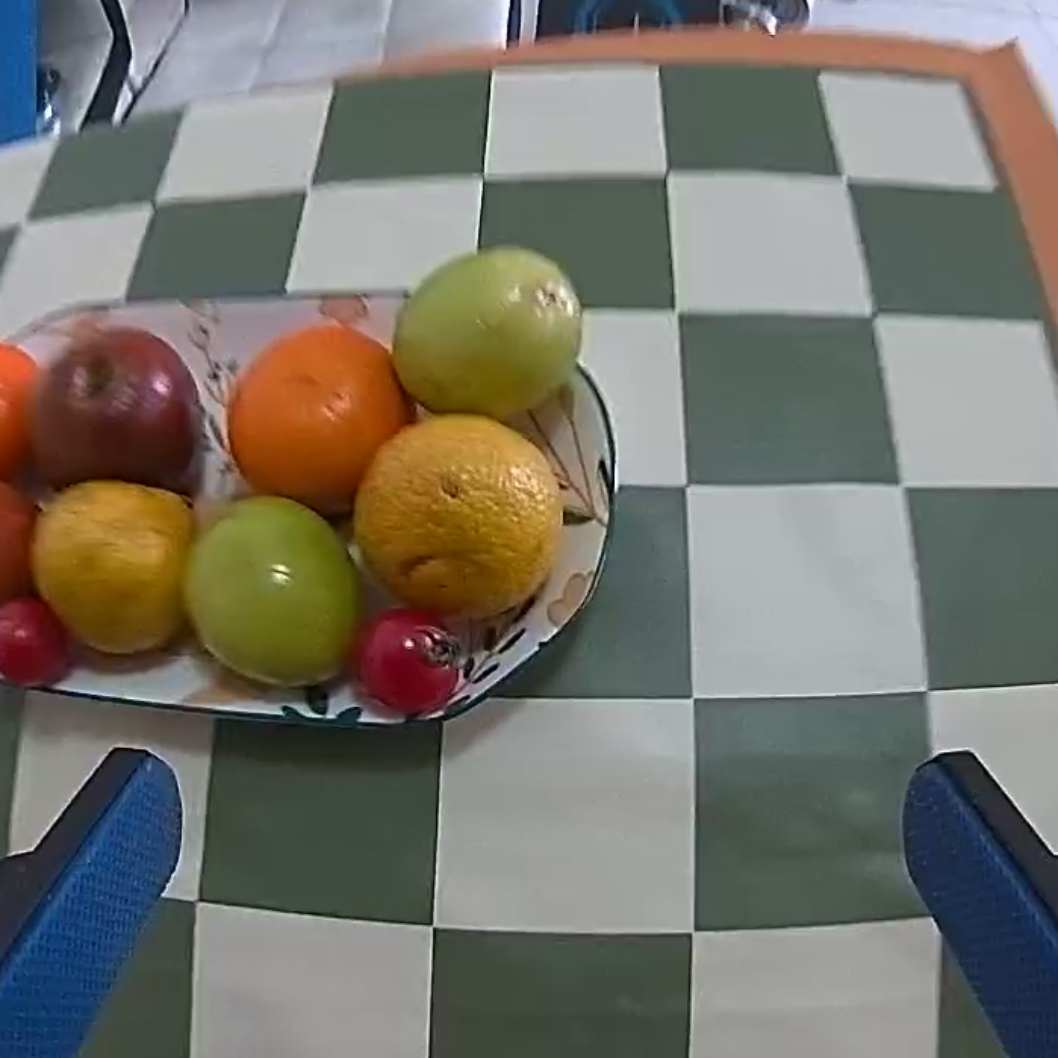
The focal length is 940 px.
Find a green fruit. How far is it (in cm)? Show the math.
Location: (489, 327)
Edges: (395, 322), (581, 340)
Span in the image = sqrt((581 - 395)^2 + (340 - 322)^2) = 187 px
True span: about 5.8 cm
Depth = focal length * true span / span in the image = 940 * 5.8 / 187 = 29.2 cm
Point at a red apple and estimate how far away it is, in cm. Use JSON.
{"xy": [120, 403], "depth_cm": 28.5}
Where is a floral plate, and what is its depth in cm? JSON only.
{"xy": [221, 335], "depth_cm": 34.3}
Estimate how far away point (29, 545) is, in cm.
28.1
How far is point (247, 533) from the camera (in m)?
0.268
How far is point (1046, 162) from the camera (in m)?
0.379
